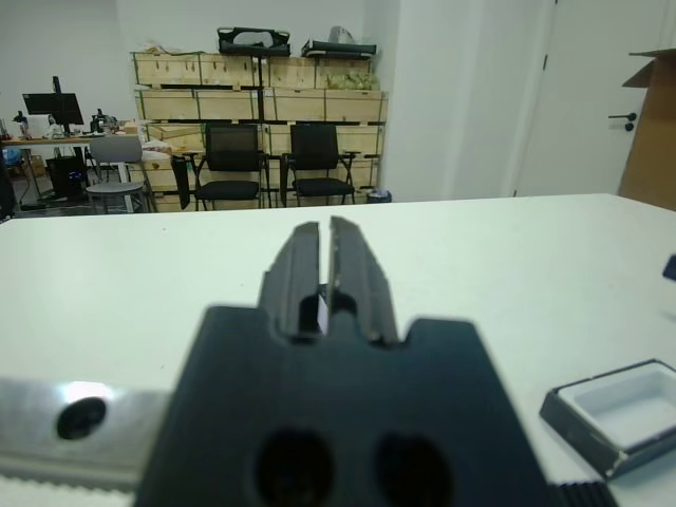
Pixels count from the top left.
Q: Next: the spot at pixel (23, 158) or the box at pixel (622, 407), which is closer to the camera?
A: The box at pixel (622, 407)
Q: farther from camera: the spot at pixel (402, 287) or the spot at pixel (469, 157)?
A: The spot at pixel (469, 157)
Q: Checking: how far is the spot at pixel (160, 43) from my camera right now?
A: Approximately 2.57 m
